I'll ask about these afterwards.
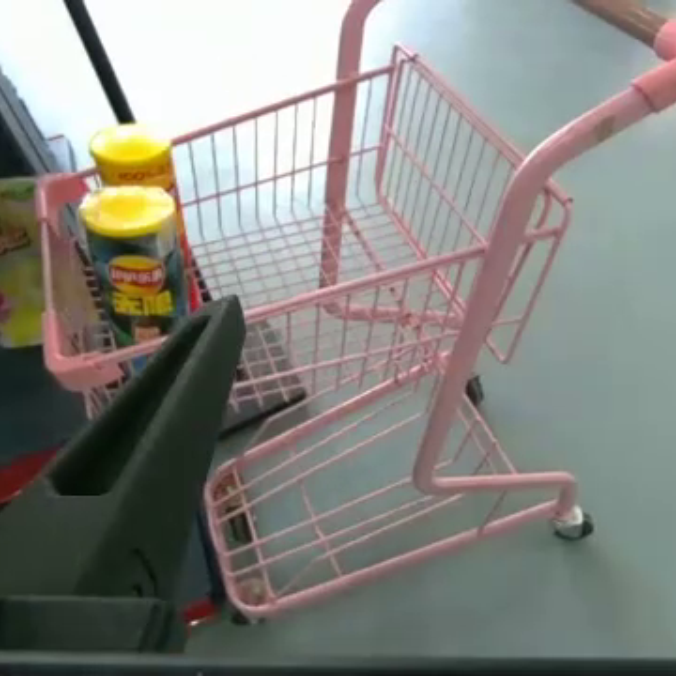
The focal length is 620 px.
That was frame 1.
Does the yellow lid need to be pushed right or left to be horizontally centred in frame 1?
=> right
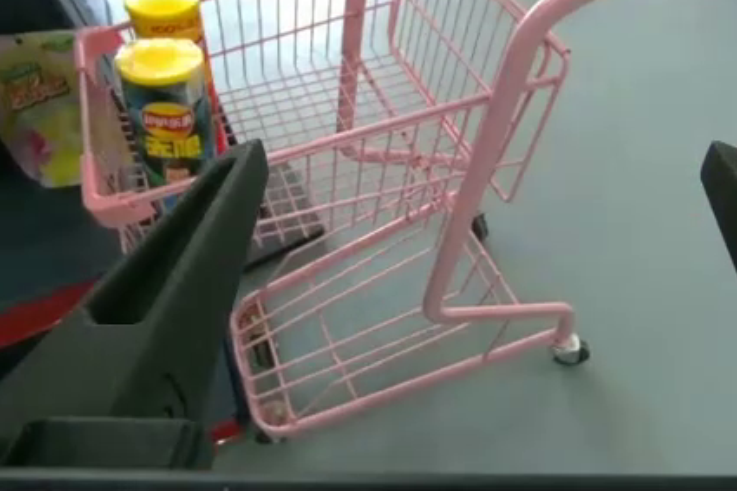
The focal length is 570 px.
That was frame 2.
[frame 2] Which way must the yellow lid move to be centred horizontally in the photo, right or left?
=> right
